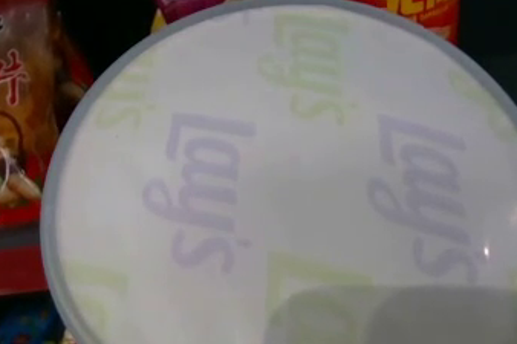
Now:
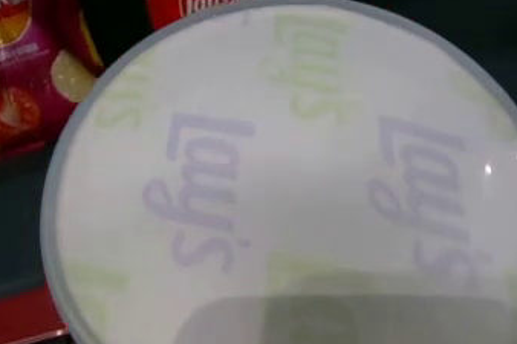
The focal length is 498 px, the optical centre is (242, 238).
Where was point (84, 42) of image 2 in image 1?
out of view
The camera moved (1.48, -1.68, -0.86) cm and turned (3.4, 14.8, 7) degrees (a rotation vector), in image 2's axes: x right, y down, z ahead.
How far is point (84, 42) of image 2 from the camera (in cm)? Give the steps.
Match in image 1: out of view, so can't triangulate
Depth by eye ≈ 47.5 cm
